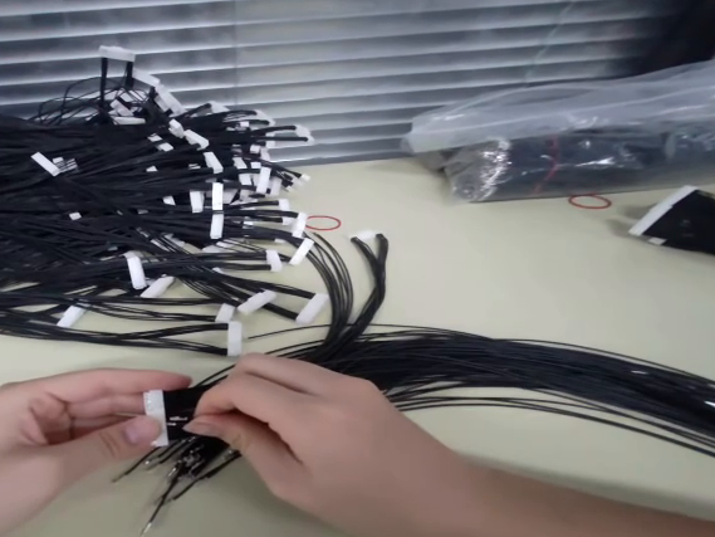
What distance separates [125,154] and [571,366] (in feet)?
1.27

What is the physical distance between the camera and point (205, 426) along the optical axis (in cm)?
14.3

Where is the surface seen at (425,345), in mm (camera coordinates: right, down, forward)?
(39, 63, 260)

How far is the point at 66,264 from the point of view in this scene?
26.7 cm

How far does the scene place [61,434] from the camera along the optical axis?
0.430ft

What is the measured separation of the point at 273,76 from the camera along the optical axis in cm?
56.3

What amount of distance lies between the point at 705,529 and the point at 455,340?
0.13 meters

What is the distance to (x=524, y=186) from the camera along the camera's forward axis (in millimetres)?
473

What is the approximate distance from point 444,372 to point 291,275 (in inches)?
5.62

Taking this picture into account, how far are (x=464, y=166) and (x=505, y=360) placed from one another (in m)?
0.33

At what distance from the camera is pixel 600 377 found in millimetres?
263

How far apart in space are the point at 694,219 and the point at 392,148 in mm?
313

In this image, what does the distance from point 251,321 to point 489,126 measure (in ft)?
1.15

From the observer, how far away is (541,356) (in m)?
0.27

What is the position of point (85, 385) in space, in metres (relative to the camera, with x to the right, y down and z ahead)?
(-0.109, 0.062, 0.131)

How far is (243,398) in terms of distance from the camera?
13.7cm

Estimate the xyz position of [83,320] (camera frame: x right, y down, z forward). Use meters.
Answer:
(-0.181, 0.043, 0.225)

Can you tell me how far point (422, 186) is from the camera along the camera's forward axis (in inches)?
20.26
